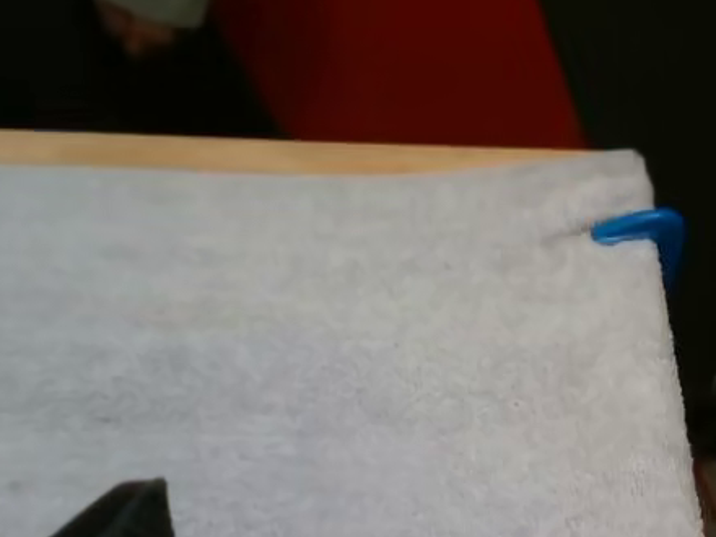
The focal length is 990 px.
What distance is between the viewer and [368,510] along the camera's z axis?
0.472 metres

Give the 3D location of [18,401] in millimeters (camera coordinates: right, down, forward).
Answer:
(-175, 69, 522)

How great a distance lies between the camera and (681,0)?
882 millimetres

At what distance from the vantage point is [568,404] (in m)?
0.512

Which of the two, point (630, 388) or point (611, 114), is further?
point (611, 114)

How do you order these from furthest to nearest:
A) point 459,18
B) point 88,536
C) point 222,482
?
1. point 459,18
2. point 222,482
3. point 88,536

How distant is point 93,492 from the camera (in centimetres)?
48.3

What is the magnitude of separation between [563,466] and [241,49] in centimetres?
54.5

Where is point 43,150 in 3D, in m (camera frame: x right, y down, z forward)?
(-0.202, -0.075, 0.660)

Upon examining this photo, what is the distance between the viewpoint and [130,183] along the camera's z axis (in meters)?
0.635

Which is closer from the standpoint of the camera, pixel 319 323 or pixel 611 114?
pixel 319 323

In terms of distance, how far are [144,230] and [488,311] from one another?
213 mm

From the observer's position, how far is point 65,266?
585 millimetres

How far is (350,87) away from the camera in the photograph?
92.7 centimetres

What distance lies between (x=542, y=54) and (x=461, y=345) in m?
0.446

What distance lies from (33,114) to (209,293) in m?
0.294

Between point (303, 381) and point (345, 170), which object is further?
point (345, 170)

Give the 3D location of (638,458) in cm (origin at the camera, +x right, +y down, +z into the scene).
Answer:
(14.2, 9.6, 49.1)

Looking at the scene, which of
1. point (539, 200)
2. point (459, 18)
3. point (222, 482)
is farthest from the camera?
point (459, 18)

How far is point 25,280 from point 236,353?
13.5 centimetres

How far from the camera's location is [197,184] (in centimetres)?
63.3

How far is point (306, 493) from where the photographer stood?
0.479 meters

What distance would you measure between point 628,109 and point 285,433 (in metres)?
0.598
